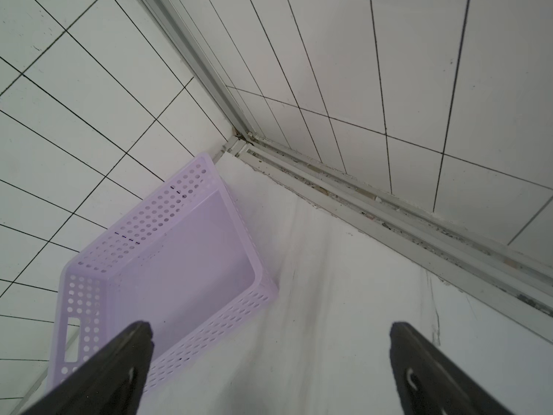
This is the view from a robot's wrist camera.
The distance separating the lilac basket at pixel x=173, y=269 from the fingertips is 40.4 centimetres.
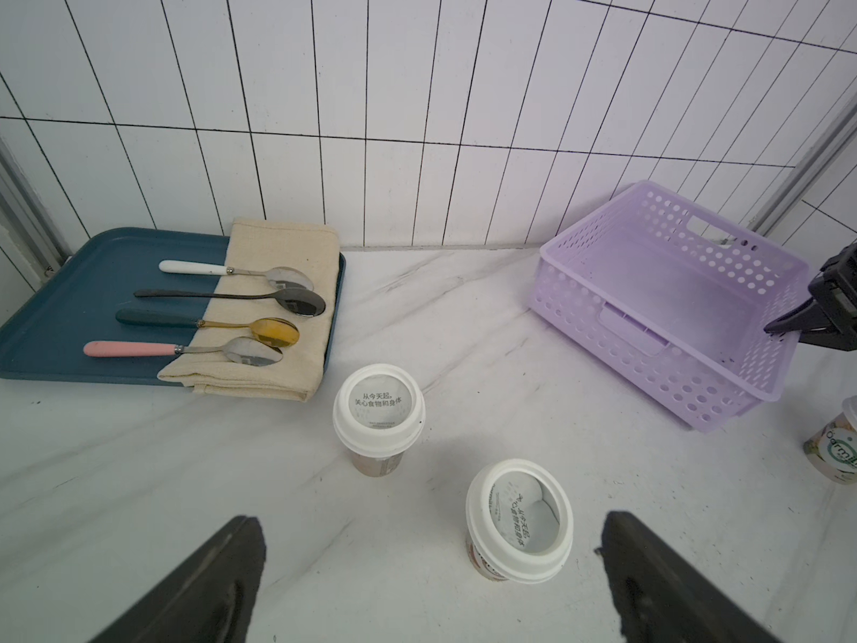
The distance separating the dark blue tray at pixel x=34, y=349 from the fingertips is 44.4 centimetres.
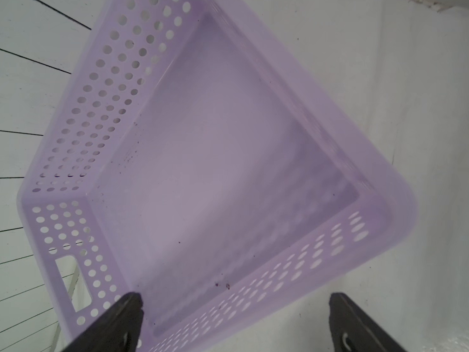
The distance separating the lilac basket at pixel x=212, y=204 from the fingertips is 14.5 centimetres.
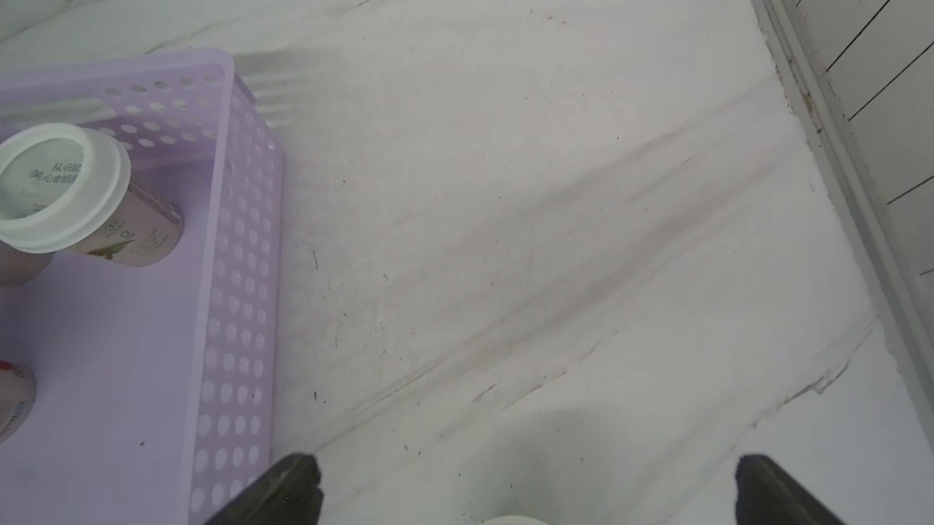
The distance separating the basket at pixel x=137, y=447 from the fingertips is 29.4 centimetres.
